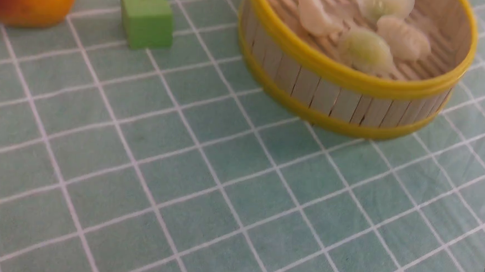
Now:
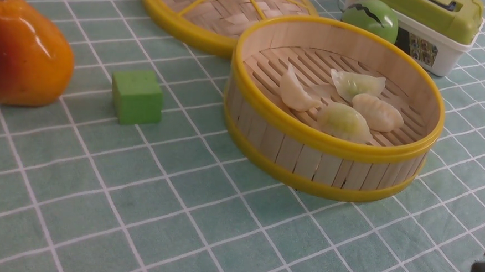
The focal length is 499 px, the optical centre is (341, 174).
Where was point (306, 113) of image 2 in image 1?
[326, 39]
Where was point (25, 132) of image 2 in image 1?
[32, 57]
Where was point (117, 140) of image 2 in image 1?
[126, 66]
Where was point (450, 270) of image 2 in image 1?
[468, 214]
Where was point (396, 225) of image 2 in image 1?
[415, 166]
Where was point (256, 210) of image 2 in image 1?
[270, 147]
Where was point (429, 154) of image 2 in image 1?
[456, 87]
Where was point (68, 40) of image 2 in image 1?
out of view
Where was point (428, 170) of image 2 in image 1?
[454, 104]
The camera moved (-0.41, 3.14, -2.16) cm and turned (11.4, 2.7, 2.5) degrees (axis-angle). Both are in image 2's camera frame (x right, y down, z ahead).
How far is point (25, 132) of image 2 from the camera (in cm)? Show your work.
Same point in image 1: (32, 57)
Lens distortion: small
Without the rotation = (32, 57) rotated by (-11.4, -2.7, -2.5) degrees = (4, 170)
Disparity in y = 170 - 132 = 38 px
Pixels from centre = 170 - 174 = -4 px
Depth = (focal length * move down - pixels from centre * move ahead) / disparity = (499 * 3.14 - (-4) * (-2.16)) / 38 = (1566.86 - 8.64) / 38 = 1558.22 / 38 = 41.0 cm
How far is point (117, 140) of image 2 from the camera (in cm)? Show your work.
Same point in image 1: (126, 66)
Lens distortion: small
Without the rotation = (126, 66) rotated by (-11.4, -2.7, -2.5) degrees = (100, 176)
Disparity in y = 176 - 140 = 36 px
Pixels from centre = 176 - 174 = 2 px
Depth = (focal length * move down - pixels from centre * move ahead) / disparity = (499 * 3.14 - 2 * (-2.16)) / 36 = (1566.86 - (-4.32)) / 36 = 1571.18 / 36 = 43.6 cm
